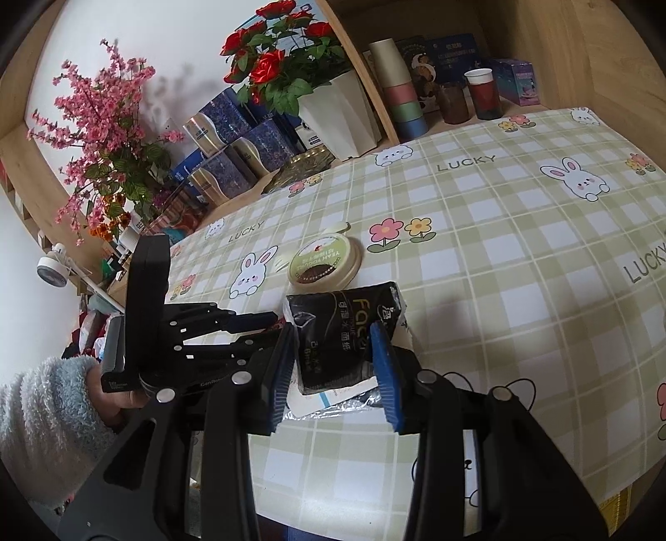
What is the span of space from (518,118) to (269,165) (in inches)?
28.65

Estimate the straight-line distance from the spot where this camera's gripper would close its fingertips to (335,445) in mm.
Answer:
101

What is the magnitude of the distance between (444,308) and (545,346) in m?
0.091

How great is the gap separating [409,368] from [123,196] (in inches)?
56.00

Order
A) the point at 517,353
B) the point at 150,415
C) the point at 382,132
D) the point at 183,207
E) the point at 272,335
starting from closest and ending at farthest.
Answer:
the point at 150,415 < the point at 517,353 < the point at 272,335 < the point at 382,132 < the point at 183,207

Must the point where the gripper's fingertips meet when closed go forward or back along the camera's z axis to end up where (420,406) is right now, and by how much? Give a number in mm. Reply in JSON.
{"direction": "back", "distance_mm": 63}

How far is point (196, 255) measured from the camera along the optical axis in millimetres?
554

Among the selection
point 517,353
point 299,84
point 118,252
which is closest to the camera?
point 517,353

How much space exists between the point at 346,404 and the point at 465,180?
0.959 feet

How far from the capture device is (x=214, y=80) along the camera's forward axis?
0.682 metres

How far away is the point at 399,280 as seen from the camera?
0.775ft

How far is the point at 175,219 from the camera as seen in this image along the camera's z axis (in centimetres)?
76.2

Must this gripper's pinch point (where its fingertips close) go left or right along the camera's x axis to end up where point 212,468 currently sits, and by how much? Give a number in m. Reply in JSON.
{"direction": "left", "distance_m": 0.028}

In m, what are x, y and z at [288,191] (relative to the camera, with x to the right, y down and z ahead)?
(-0.096, -0.159, 0.521)

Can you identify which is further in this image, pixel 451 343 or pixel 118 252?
pixel 118 252

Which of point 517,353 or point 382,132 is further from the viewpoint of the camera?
point 382,132

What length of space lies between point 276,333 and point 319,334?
0.392ft

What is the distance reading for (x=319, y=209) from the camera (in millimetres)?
402

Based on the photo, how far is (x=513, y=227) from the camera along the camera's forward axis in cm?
20.8

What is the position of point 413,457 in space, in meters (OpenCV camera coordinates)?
(0.053, 0.126, 0.128)

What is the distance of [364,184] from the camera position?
39.1cm

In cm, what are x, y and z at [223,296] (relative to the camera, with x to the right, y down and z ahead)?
(-17.0, 4.5, 36.8)

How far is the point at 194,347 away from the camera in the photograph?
0.573 feet

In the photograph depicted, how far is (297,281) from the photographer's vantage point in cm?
27.6

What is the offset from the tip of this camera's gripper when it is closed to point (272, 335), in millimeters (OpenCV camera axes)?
(-57, 25, 92)
